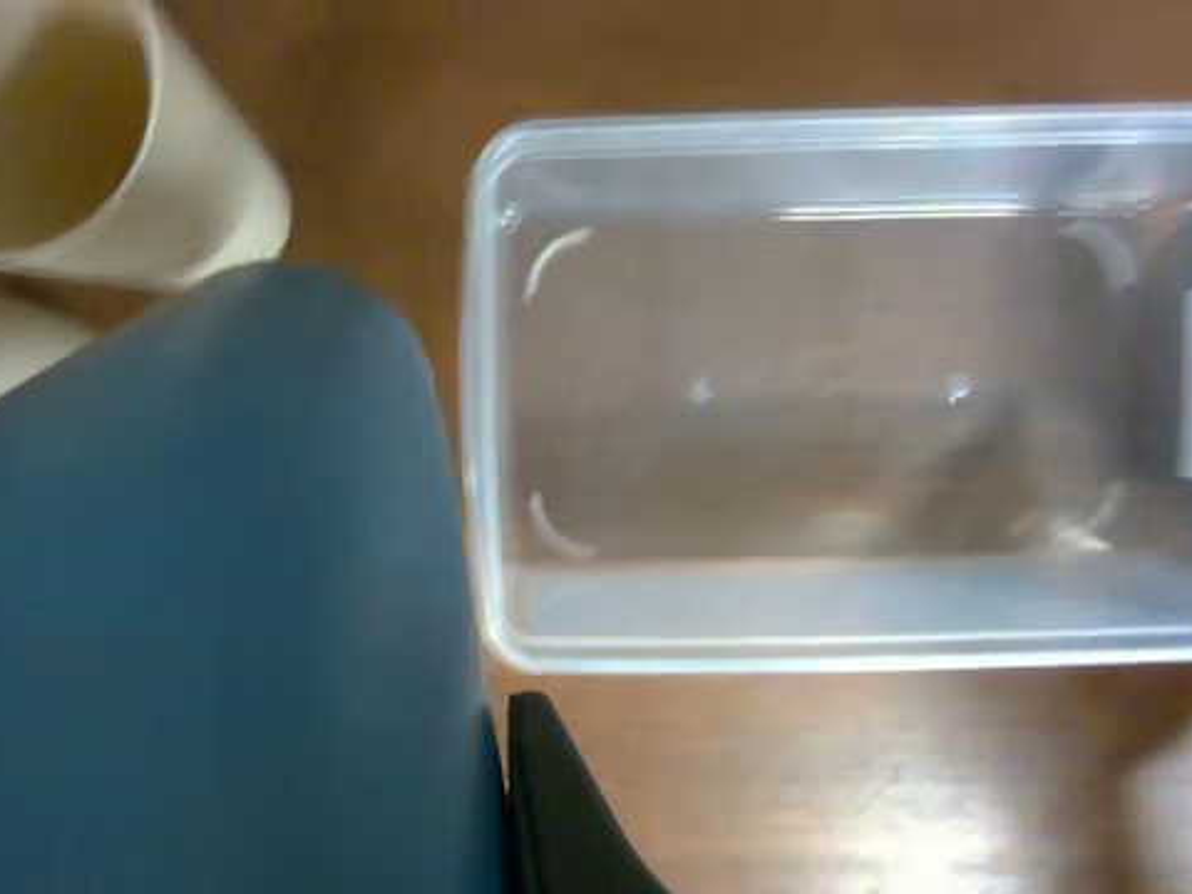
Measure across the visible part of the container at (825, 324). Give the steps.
Physical span ≈ 19.0 cm
Edge pixels: (876, 113), (885, 669)
Span in pixels = sqrt((885 - 876)^2 + (669 - 113)^2) = 556 px
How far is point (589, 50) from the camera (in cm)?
35.3
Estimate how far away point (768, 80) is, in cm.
35.4
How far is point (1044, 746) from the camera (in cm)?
38.2
